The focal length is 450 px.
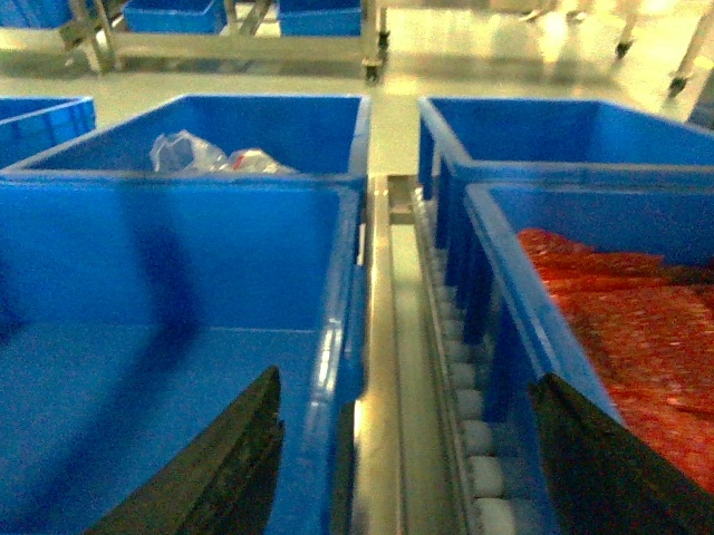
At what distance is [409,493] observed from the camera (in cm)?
35.2

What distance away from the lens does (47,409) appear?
0.391 meters

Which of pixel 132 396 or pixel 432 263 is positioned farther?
pixel 432 263

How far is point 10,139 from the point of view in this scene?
0.651 metres

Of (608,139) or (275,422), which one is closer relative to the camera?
(275,422)

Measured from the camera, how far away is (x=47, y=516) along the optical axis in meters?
0.319

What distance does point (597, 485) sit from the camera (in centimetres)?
7.7

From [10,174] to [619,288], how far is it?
22.13 inches

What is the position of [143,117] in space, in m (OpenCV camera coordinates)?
(-0.337, -0.243, 0.671)

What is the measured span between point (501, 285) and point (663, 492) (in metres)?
0.221

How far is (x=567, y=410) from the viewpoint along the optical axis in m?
0.088

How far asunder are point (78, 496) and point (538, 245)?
0.417 m

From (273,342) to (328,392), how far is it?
0.278 meters

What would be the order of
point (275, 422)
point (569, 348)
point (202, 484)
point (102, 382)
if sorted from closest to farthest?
point (202, 484)
point (275, 422)
point (569, 348)
point (102, 382)

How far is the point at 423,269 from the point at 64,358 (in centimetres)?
44.1

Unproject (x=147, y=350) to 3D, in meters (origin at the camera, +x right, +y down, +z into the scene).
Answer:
(-0.219, 0.074, 0.446)

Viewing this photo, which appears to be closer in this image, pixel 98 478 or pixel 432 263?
pixel 98 478

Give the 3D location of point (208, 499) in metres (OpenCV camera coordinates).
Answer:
(-0.023, 0.033, 0.066)

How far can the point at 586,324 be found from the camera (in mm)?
344

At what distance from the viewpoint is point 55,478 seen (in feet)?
1.119

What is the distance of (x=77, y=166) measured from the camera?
510 mm

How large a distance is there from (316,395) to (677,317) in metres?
0.299

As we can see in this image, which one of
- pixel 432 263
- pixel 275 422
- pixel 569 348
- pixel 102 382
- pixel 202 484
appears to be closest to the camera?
pixel 202 484
